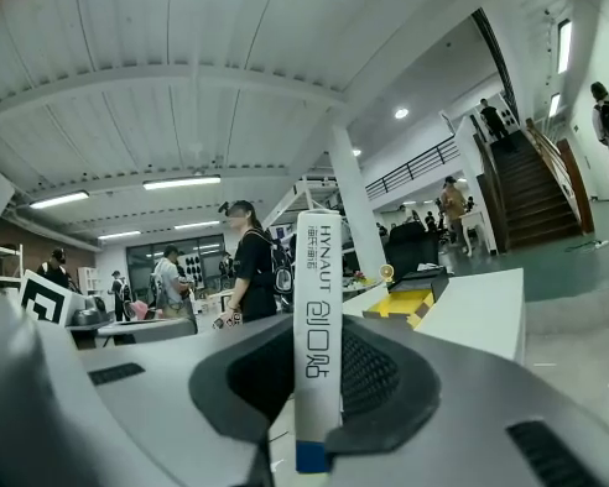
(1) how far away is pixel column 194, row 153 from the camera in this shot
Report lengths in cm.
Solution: 248.4
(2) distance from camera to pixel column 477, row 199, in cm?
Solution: 228.4
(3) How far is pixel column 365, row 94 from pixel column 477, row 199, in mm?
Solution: 2448
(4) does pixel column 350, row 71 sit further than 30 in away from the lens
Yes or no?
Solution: yes
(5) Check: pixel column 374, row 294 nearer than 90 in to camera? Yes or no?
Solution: yes
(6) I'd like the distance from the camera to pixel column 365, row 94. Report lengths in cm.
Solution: 164.4
